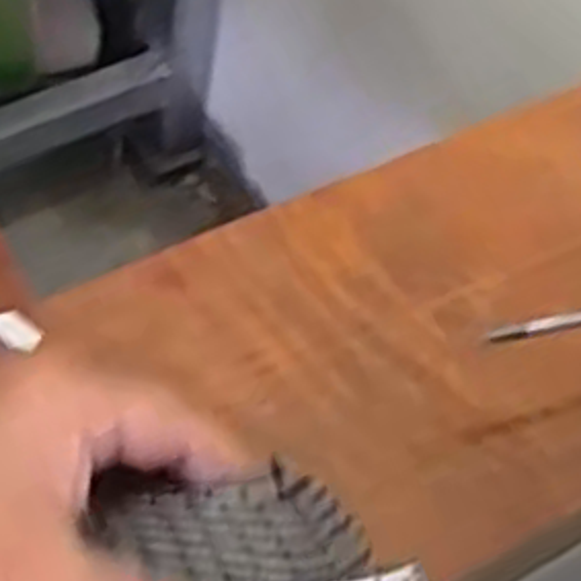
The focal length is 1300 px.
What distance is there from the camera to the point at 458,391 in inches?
18.49

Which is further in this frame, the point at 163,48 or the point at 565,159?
the point at 163,48

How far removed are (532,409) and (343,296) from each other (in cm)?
7.7

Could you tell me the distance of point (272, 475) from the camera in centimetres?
36.8

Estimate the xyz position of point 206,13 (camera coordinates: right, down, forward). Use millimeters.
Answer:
(-80, -266, 1232)

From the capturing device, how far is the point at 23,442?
1.077 feet

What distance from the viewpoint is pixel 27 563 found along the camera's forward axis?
0.319 meters

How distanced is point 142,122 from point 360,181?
2.830 ft

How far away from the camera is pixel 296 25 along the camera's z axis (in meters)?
1.181

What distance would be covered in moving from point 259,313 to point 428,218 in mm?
81

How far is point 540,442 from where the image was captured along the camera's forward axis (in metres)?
0.463

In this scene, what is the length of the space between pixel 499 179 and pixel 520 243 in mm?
30

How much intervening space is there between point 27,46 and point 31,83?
0.047 meters

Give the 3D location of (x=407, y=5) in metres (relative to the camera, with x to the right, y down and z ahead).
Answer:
(0.097, -0.235, 1.067)

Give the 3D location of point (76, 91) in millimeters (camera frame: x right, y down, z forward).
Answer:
(-212, -198, 1276)

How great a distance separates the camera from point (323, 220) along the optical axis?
0.493 meters

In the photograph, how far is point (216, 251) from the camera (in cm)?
48.1

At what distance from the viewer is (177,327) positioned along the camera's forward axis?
46.5 centimetres

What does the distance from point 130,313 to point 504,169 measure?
0.166 metres
